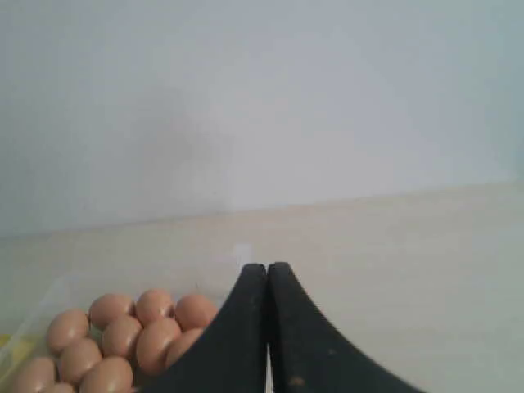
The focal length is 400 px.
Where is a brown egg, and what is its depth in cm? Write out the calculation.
Position in the image: (155, 339)
Edge pixels: (139, 336), (167, 350)
Apparent size = sqrt((167 - 139)**2 + (350 - 336)**2) = 31 px
Physical size ~ 3.2 cm
Distance from the camera = focal length * physical size / apparent size = 400 * 3.2 / 31 = 41.3 cm
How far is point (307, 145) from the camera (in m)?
0.637
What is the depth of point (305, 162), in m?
0.650
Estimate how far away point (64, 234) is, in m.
0.748
